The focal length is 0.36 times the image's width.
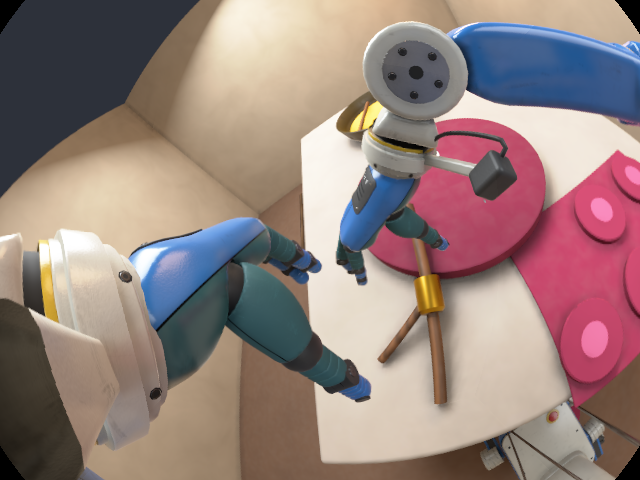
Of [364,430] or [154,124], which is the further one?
[154,124]

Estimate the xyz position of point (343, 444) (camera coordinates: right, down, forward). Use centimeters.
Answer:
(5.2, 45.6, 36.6)

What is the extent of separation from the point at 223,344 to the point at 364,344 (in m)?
1.634

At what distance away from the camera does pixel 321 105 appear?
2111 millimetres

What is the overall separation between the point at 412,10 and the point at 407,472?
3477 millimetres

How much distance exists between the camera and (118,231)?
1293 millimetres

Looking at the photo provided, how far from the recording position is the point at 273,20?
4.602 ft

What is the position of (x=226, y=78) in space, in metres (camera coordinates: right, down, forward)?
(-0.939, -1.623, 1.772)

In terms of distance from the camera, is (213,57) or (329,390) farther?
(213,57)

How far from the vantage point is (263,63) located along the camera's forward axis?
67.78 inches

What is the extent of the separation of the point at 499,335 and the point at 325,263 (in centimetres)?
53.5

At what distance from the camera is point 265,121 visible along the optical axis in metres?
2.181

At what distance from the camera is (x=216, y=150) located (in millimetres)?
2342

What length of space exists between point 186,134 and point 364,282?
2735 mm

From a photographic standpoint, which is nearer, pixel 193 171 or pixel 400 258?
pixel 400 258

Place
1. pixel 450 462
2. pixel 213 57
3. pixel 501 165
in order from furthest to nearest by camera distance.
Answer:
1. pixel 213 57
2. pixel 450 462
3. pixel 501 165

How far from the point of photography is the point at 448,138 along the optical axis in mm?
613

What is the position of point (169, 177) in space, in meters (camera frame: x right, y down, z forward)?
(-1.571, -0.653, 1.977)

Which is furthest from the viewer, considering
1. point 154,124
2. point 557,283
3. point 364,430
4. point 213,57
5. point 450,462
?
point 154,124

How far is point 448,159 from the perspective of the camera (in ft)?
0.435

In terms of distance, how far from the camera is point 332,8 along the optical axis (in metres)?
1.350

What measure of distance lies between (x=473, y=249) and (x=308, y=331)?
17.56 inches

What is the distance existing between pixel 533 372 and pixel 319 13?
8.652 ft
